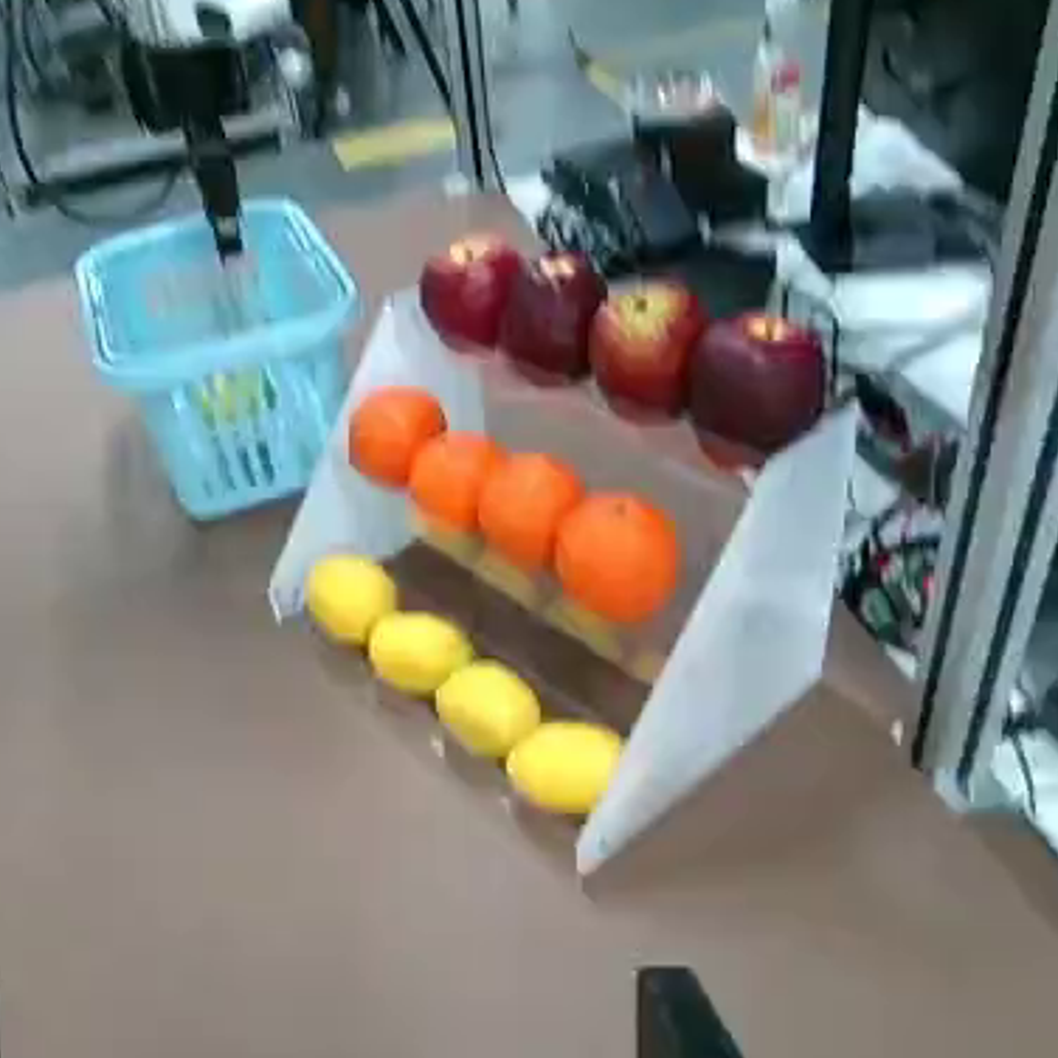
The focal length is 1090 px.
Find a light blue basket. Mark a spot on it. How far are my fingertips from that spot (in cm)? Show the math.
Where the fingertips would meet: pixel (326, 974), depth ≈ 15.6 cm
Light blue basket: pixel (229, 361), depth ≈ 88.8 cm
Ahead = object depth − fingertip depth = 88.8 − 15.6 = 73.2 cm
Right of the fingertips ≈ -11.9 cm
Down from the fingertips ≈ -24.3 cm
Straight-line distance = √(ahead² + right² + down²) = √(73.2² + (-11.9)² + (-24.3)²) = 78.0 cm
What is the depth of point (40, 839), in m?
0.752
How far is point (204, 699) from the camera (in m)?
0.842
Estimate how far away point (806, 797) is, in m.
0.689
